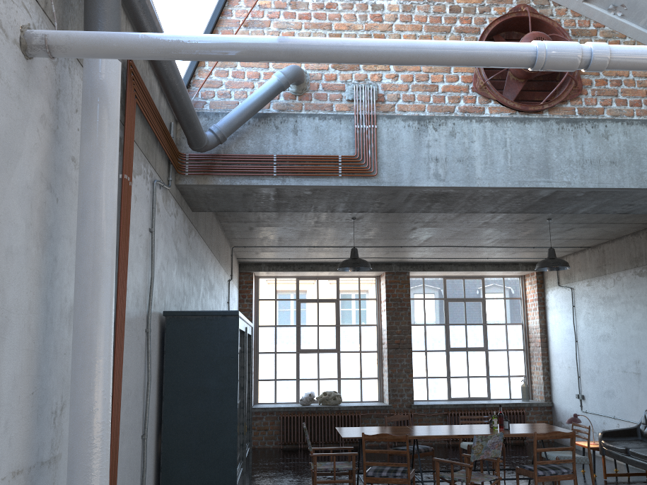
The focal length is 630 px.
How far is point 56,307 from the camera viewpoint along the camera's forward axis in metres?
2.60

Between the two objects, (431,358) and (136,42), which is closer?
(136,42)

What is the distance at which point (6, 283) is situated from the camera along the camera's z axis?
212 centimetres

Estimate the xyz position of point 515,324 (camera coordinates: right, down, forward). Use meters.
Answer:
(4.50, 1.93, 14.68)

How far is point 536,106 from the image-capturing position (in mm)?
5853

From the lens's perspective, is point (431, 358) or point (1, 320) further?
point (431, 358)

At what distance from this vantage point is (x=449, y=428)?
8810mm

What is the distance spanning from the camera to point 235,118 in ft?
17.5

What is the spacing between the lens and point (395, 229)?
33.0 ft

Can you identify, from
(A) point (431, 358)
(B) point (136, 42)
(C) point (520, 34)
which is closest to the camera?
(B) point (136, 42)

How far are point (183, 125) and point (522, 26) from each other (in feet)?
11.8

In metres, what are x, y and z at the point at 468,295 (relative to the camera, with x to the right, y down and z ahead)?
(3.42, 1.26, 14.75)

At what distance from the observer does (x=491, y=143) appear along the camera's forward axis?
225 inches

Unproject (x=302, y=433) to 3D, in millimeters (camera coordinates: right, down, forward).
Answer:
(-439, 3953, 12999)

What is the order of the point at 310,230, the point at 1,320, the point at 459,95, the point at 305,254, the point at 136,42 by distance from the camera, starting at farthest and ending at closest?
1. the point at 305,254
2. the point at 310,230
3. the point at 459,95
4. the point at 136,42
5. the point at 1,320

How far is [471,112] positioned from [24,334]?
4.62 meters

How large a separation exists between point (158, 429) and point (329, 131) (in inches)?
113

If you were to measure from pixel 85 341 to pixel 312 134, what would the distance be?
3637mm

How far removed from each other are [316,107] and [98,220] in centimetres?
365

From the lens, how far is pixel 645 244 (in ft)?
33.2

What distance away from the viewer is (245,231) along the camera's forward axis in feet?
33.1

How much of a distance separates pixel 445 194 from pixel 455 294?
363 inches

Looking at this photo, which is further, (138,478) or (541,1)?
(541,1)
